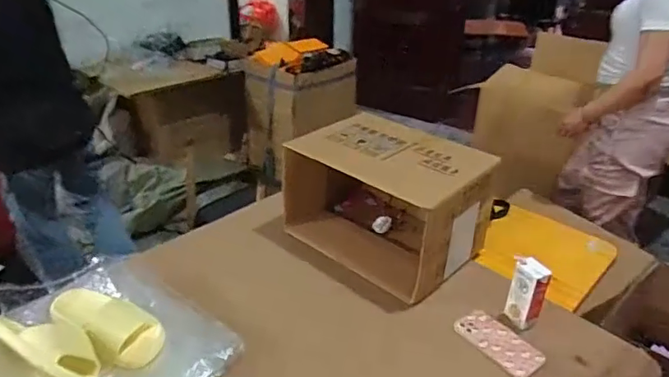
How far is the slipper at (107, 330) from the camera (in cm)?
89.7
